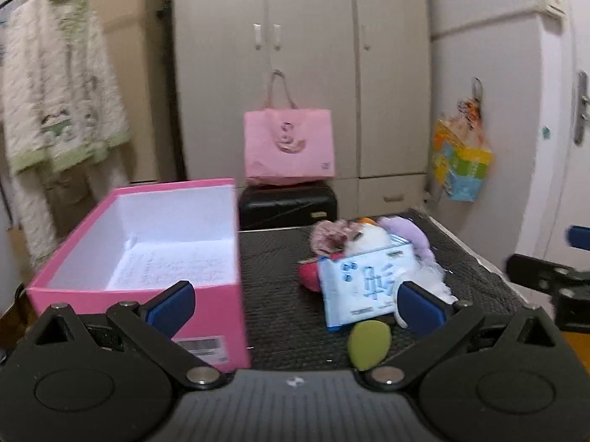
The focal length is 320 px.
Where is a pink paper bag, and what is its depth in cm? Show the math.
Pixel: (288, 145)
Edges: (244, 130), (331, 124)
Apparent size = √((331 − 244)² + (130 − 124)²) = 87 px
Real size ≈ 31.2 cm
Distance from the camera = focal length × real size / apparent size = 320 × 31.2 / 87 = 114.8 cm
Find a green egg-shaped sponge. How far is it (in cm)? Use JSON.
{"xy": [370, 339], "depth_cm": 27.6}
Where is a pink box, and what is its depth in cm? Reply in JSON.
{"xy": [147, 238], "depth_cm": 49.4}
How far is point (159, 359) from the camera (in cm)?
6.4
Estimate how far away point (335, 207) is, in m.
1.094
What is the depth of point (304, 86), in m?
1.128
